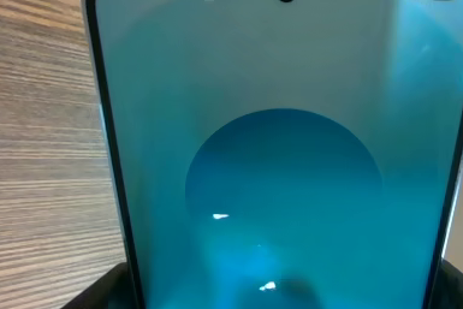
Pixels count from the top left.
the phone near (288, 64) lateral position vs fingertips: 2mm to the right
